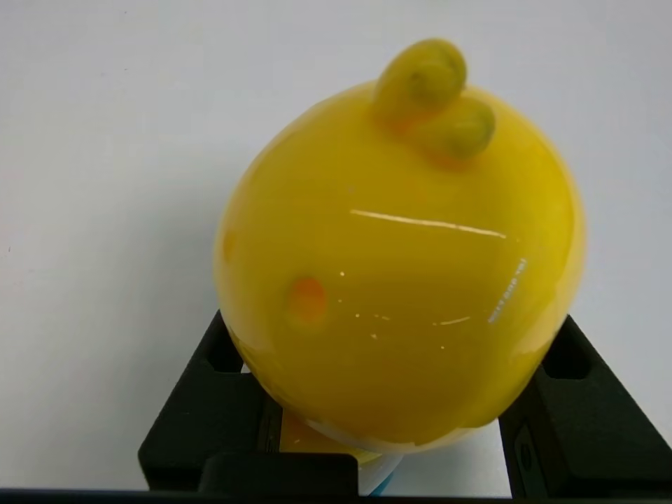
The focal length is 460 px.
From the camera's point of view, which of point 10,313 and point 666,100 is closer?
point 10,313

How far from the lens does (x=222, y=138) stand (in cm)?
17.7

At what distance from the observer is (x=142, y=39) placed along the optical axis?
191mm

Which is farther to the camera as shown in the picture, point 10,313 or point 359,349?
point 10,313

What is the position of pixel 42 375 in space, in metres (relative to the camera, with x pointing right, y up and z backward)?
(-0.094, -0.040, -0.145)

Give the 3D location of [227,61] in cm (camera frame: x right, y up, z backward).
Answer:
(-4.5, 7.9, -19.0)

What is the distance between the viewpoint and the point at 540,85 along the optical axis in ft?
0.633

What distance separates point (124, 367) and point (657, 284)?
7.44 inches

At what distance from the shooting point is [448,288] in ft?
0.230

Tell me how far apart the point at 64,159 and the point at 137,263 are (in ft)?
0.171

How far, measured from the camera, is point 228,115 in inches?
7.11

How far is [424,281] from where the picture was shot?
7.0 centimetres

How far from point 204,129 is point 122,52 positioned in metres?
0.052

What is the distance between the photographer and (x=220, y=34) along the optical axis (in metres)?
0.194

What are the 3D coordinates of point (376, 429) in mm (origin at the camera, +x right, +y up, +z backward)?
(7, -29, -73)

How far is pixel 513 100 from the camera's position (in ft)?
0.621

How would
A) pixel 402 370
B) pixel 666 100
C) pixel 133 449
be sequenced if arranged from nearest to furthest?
1. pixel 402 370
2. pixel 133 449
3. pixel 666 100

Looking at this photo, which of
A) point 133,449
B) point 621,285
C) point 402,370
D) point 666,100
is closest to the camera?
point 402,370

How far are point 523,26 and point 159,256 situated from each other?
0.606 feet

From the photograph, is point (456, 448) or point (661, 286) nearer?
point (456, 448)

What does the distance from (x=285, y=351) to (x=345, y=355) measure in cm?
1.0

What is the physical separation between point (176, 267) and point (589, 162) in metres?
0.165

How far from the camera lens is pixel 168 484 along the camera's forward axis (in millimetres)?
74
